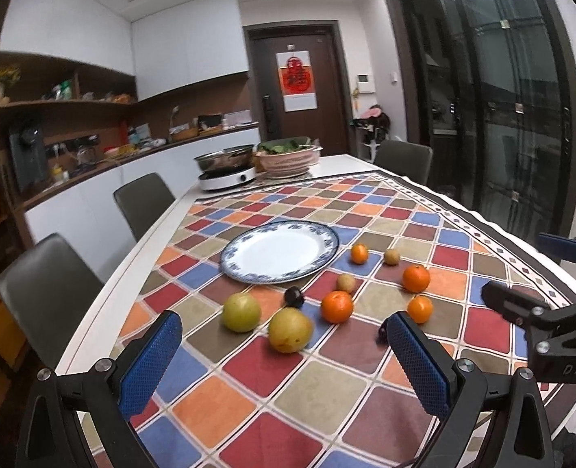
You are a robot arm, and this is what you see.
the steel pot near 225,164 camera range = 0.93 meters
depth excess of the spot at 301,74 over the spot at 224,330 = 1.90 meters
the spot at 175,104 to the spot at 301,211 depth separation = 1.35 meters
distance camera to the spot at 285,76 = 2.20 meters
the spot at 122,124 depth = 1.86 meters
